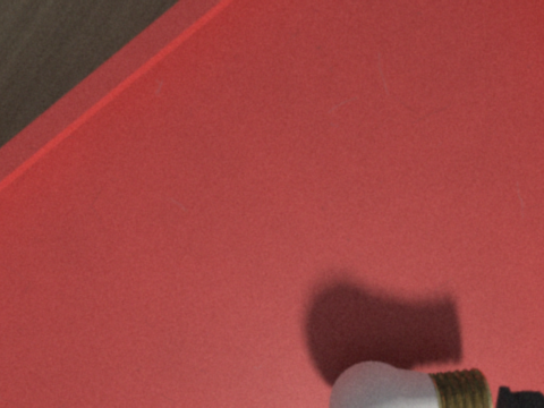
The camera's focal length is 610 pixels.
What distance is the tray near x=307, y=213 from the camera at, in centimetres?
Approximately 18.7 centimetres.
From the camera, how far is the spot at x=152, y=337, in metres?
Approximately 0.192 metres.
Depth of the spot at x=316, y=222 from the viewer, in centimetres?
Approximately 18.8 centimetres.
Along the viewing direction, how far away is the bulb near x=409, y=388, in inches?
Approximately 7.1 inches.
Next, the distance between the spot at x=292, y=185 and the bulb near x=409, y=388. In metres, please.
Approximately 0.070 metres.
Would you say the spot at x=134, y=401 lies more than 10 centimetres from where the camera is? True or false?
True.
